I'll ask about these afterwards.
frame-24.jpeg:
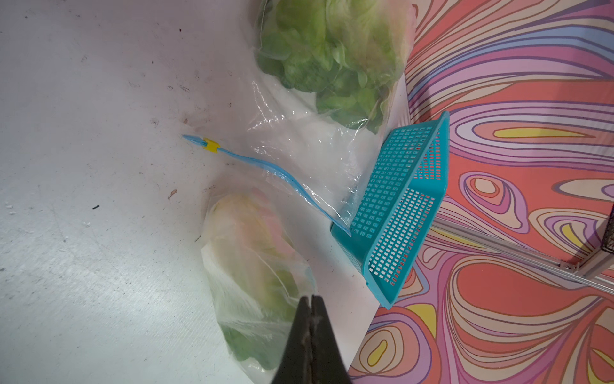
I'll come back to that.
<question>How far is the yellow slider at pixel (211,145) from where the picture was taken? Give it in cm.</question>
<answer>The camera is 22.0 centimeters from the yellow slider at pixel (211,145).</answer>
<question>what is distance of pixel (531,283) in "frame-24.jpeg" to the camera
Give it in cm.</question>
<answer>Pixel (531,283) in "frame-24.jpeg" sits about 67.4 centimeters away.</answer>
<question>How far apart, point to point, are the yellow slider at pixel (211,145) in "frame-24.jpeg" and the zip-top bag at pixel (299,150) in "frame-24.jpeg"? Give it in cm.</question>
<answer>The distance is about 12.5 centimeters.</answer>
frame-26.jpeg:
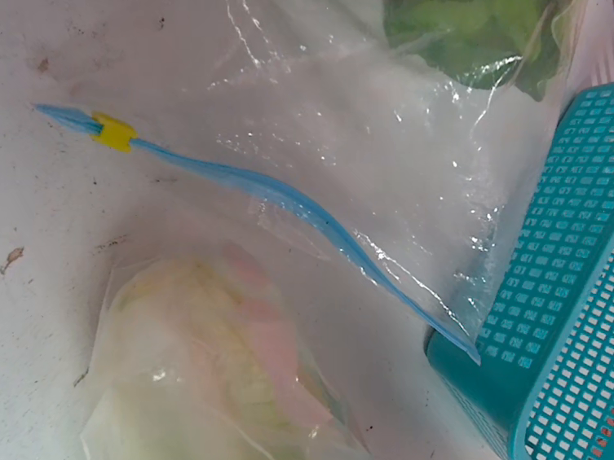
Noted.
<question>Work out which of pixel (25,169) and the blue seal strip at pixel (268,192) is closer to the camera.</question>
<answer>Pixel (25,169) is closer.</answer>
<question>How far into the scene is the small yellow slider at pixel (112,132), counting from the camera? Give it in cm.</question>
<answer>Around 22.7 centimeters.</answer>
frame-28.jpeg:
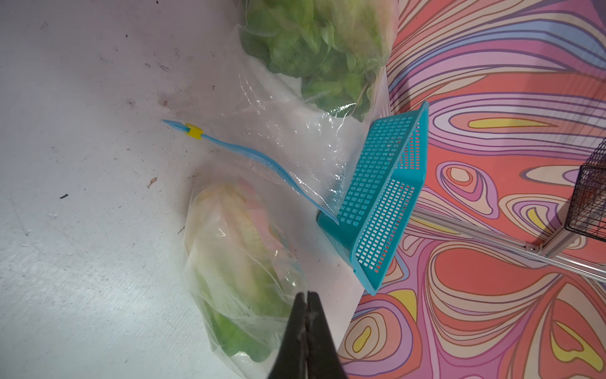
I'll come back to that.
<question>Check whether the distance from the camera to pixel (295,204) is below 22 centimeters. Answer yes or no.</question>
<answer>No.</answer>
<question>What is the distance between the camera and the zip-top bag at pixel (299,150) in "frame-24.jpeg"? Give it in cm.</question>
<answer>I'd say 31.0 centimeters.</answer>
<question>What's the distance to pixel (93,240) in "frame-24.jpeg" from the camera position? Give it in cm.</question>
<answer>It's 17.7 centimeters away.</answer>
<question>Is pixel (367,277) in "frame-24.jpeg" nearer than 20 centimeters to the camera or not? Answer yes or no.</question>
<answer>No.</answer>
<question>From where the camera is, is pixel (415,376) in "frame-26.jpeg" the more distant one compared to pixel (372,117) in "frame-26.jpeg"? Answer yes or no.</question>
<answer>Yes.</answer>
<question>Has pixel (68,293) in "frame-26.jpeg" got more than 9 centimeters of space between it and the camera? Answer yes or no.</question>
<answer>Yes.</answer>
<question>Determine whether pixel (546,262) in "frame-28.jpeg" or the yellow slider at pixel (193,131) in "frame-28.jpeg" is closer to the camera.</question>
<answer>That's the yellow slider at pixel (193,131) in "frame-28.jpeg".</answer>
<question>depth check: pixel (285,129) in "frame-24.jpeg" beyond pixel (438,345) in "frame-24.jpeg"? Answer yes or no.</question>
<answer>No.</answer>
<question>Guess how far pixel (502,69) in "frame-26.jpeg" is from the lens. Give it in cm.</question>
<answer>Depth: 27.1 centimeters.</answer>
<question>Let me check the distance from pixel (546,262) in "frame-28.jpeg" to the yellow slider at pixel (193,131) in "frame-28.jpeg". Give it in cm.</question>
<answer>It comes to 103.4 centimeters.</answer>
